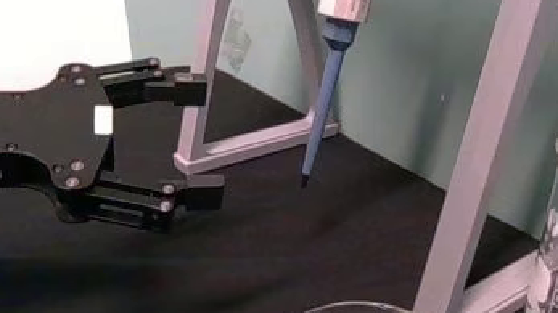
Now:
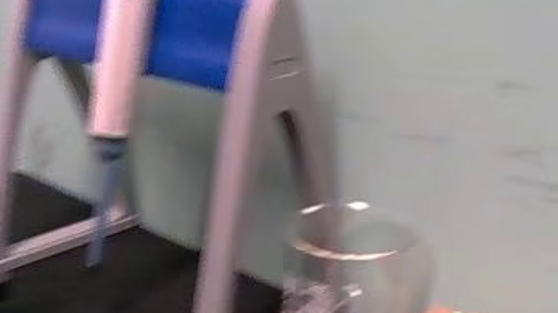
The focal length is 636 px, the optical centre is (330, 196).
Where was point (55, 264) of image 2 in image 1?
[253, 168]
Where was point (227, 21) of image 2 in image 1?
out of view
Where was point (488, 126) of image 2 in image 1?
out of view
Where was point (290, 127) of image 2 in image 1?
out of view
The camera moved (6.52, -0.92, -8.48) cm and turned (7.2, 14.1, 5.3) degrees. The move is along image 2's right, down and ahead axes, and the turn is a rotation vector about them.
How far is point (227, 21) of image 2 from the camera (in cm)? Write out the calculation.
Same point in image 1: out of view, so can't triangulate
Estimated depth ≈ 41.0 cm
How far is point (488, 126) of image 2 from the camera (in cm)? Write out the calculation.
Same point in image 1: out of view, so can't triangulate
Estimated depth ≈ 41.9 cm
